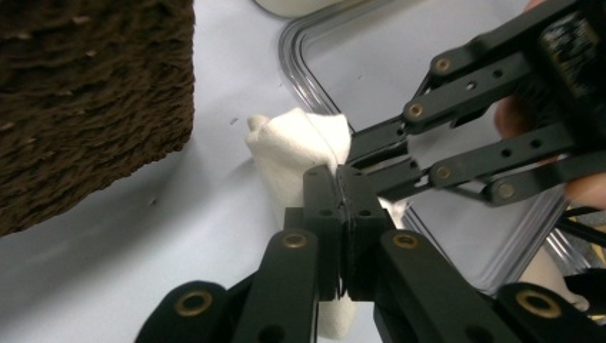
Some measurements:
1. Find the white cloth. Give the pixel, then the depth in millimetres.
293,143, 104 millimetres
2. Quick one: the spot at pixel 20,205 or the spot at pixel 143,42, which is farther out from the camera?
the spot at pixel 20,205
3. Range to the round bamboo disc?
I can't spot any round bamboo disc.
